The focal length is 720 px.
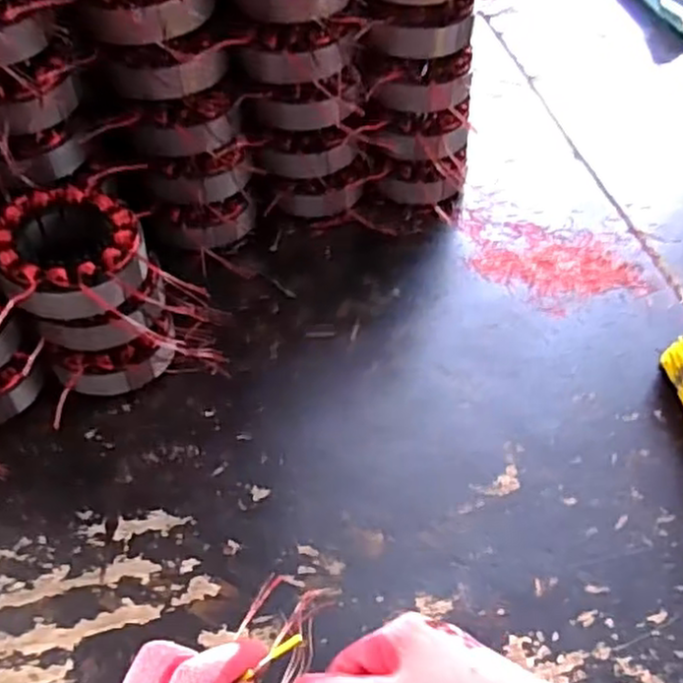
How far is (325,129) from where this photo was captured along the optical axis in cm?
56.9

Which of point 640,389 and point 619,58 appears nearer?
point 640,389

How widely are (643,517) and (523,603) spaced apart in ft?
0.338

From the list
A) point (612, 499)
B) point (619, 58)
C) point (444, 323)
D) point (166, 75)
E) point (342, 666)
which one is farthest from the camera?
point (619, 58)

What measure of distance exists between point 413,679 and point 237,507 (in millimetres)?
179

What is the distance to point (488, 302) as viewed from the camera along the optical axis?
561 millimetres

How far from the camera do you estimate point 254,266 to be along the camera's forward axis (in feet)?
1.939

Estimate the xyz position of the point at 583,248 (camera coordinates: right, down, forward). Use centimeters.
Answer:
(19.7, -7.2, 60.0)

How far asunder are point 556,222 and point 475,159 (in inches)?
3.85

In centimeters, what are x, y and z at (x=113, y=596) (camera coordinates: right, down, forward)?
(-13.2, 14.8, 39.7)

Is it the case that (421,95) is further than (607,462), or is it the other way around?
(421,95)

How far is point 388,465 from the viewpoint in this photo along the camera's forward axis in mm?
465

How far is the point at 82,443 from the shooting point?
1.542ft

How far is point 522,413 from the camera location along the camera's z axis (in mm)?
492

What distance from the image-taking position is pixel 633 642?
38.6 cm

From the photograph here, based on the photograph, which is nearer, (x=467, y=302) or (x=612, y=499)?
(x=612, y=499)

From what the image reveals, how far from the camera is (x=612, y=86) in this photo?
2.514 feet

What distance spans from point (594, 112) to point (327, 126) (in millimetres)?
313

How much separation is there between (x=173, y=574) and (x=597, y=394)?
311 mm

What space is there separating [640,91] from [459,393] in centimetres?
44.3

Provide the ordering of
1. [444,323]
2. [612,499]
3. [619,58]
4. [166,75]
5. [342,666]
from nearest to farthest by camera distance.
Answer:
1. [342,666]
2. [612,499]
3. [166,75]
4. [444,323]
5. [619,58]

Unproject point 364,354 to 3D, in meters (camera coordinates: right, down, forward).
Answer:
(0.017, 0.012, 0.526)

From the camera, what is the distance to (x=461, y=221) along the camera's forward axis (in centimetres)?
62.4
